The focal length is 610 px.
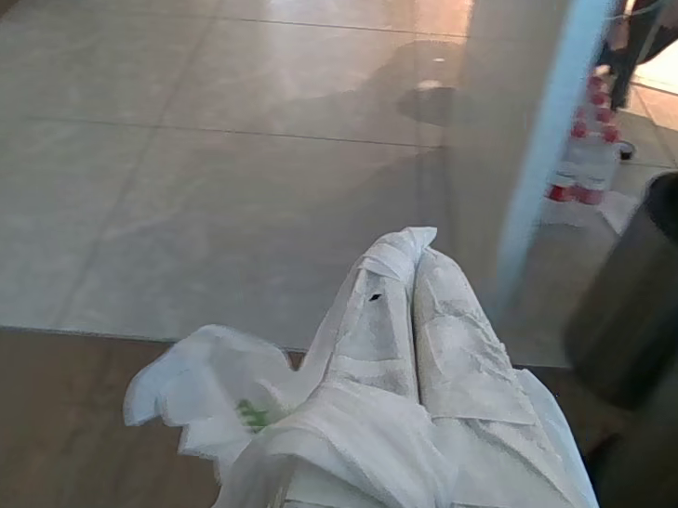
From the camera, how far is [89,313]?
1.009m

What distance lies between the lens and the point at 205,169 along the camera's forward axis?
131.4 centimetres

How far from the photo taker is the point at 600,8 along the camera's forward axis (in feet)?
1.994

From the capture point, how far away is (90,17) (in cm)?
183.0

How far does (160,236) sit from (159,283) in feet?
0.409

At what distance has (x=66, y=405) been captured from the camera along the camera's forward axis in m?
0.884

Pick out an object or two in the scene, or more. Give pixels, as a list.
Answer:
- trash bag [236, 415]

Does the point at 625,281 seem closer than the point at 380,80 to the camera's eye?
Yes

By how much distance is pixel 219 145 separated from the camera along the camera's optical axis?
1.380 m

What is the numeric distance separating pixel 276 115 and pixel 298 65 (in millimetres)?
265

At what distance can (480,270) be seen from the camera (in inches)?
36.38

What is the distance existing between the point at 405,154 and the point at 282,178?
11.66 inches

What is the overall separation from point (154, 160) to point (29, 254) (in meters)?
0.346

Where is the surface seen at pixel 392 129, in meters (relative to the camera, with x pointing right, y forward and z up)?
(0.126, 1.466, 0.297)

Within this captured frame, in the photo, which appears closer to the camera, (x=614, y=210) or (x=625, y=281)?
(x=625, y=281)

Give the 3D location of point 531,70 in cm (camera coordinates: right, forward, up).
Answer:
(22.7, 72.1, 21.7)

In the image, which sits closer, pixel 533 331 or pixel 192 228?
pixel 533 331

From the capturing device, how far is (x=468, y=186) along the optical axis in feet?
3.545
